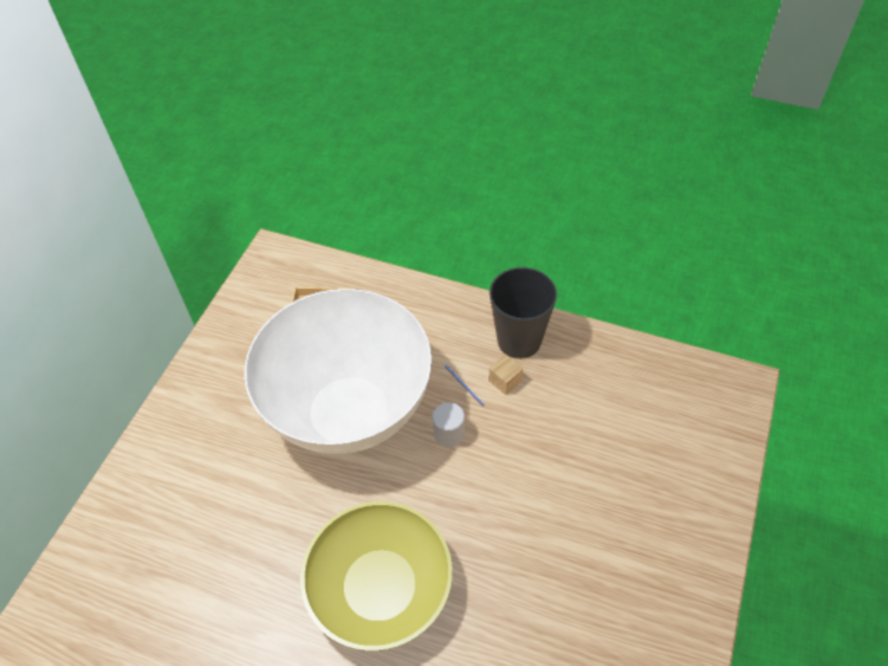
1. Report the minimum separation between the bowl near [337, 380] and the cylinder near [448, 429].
About 27 mm.
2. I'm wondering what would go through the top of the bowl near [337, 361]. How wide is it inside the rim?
About 222 mm.
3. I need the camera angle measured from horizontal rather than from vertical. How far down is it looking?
About 54°.
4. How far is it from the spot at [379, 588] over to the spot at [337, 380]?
About 295 mm.
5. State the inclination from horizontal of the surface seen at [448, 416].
About 0°.
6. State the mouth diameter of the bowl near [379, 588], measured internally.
About 161 mm.
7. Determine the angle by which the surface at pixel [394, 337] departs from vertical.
About 27°.
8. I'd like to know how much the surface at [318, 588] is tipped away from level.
About 45°.
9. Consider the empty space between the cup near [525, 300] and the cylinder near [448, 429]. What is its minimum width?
About 119 mm.
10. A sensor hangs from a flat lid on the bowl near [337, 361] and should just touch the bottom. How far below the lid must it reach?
About 115 mm.
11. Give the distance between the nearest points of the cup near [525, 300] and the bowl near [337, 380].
About 100 mm.
